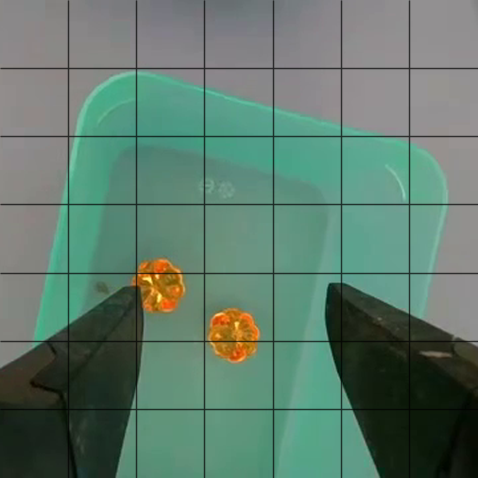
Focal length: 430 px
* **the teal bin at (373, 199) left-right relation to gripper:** right
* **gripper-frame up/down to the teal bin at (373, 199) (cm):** 0.7 up
